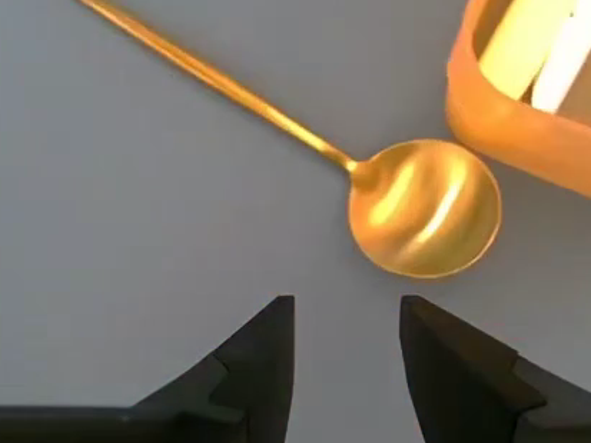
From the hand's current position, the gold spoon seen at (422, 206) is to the right.
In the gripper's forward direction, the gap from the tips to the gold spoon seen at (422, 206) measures 7.2 centimeters.
